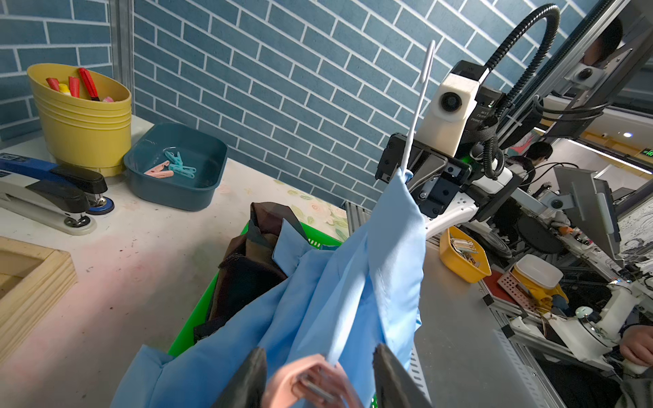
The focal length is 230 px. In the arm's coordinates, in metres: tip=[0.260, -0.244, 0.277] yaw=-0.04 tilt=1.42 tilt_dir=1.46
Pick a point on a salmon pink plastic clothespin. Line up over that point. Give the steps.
Salmon pink plastic clothespin: pixel (316, 381)
Going straight down, the gripper lands at: (319, 348)
Offset right in the image ≈ 0.000 m
Offset up in the image ≈ -0.010 m
Image right, in the arm's axes = (cos(yaw), sin(yaw)) = (cos(-0.04), sin(-0.04)) = (0.999, -0.040)
Image up, in the arm's axes = (-sin(yaw), cos(yaw)) = (0.040, 0.999)
Move = offset right × image right + offset up × image up = 0.000 × (0.999, -0.040) + (-0.010) × (0.040, 0.999) = (0.000, -0.010) m
Goal = tip + move = (0.260, -0.244) + (0.000, -0.010) = (0.260, -0.254) m
Length of the move = √(0.000² + (-0.010)²) = 0.010 m
Lined up before moving (within 0.02 m)? 0.010 < 0.02, so yes
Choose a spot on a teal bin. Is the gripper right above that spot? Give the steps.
Teal bin: pixel (178, 191)
Going straight down, the gripper lands at: (319, 348)
Offset right in the image ≈ -0.195 m
Offset up in the image ≈ 0.329 m
Image right, in the arm's axes = (cos(yaw), sin(yaw)) = (cos(-0.04), sin(-0.04)) = (0.999, -0.040)
Image up, in the arm's axes = (-sin(yaw), cos(yaw)) = (0.040, 0.999)
Move = offset right × image right + offset up × image up = -0.195 × (0.999, -0.040) + 0.329 × (0.040, 0.999) = (-0.182, 0.336) m
Goal = tip + move = (0.260, -0.244) + (-0.182, 0.336) = (0.078, 0.092) m
Length of the move = √((-0.182)² + 0.336²) = 0.382 m
Lined up (within 0.02 m)? 0.382 ≥ 0.02, so no
